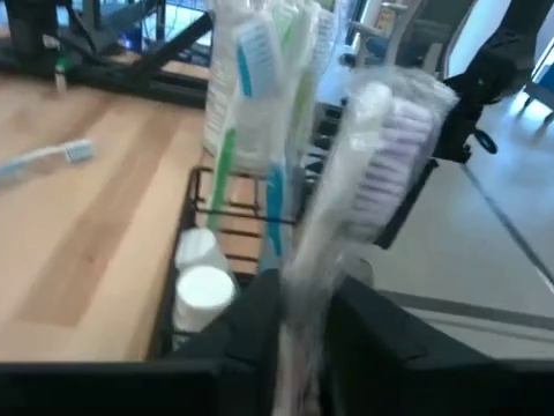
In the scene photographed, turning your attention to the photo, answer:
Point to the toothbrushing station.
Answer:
(246, 220)

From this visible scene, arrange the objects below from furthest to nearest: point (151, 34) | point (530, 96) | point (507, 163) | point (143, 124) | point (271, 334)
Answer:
point (530, 96)
point (507, 163)
point (151, 34)
point (143, 124)
point (271, 334)

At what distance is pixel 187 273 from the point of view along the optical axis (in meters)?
0.151

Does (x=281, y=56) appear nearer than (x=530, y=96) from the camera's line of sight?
Yes

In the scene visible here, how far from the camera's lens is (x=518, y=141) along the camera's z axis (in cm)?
335.9

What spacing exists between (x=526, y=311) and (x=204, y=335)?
74.92 inches

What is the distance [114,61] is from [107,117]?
5.70 inches

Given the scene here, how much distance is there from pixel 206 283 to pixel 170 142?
32.2 centimetres

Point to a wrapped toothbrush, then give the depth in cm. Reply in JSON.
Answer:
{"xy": [354, 197], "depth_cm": 8.7}

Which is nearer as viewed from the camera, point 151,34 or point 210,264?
point 210,264

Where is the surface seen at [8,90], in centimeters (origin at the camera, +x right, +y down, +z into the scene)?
(-33.2, -14.5, 45.3)

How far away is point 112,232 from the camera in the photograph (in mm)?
302

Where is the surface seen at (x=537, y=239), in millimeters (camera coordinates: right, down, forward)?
(1436, 175, 2069)

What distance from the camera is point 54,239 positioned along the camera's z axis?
0.923ft

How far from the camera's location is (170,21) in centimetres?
276.7

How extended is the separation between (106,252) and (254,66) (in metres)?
0.211

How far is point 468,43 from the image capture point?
3.300 metres

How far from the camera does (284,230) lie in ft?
0.645

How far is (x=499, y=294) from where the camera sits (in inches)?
64.66
